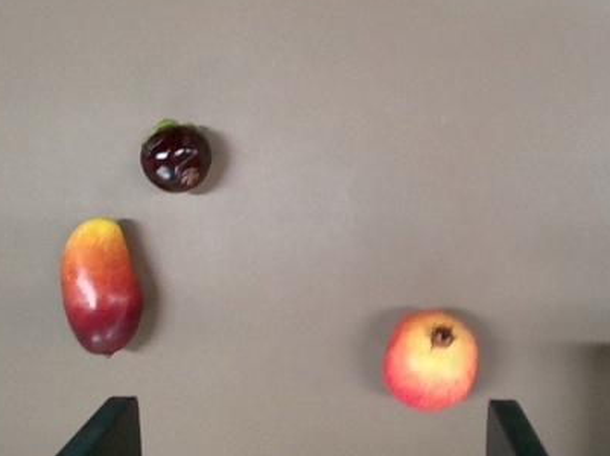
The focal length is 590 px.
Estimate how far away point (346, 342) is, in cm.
52.8
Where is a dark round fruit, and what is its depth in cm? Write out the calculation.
Pixel: (174, 155)
Edge pixels: (155, 183), (199, 130)
Span in the image = √((199 − 155)² + (183 − 130)²) = 69 px
Real span ≈ 5.9 cm
Distance = focal length × real span ÷ span in the image = 590 × 5.9 ÷ 69 = 50.4 cm
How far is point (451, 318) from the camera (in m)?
0.470
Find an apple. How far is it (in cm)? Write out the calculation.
Pixel: (431, 351)
Edge pixels: (431, 310), (431, 409)
Span in the image = 409 − 310 = 99 px
Real span ≈ 7.5 cm
Distance = focal length × real span ÷ span in the image = 590 × 7.5 ÷ 99 = 44.7 cm
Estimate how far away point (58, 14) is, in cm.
57.1
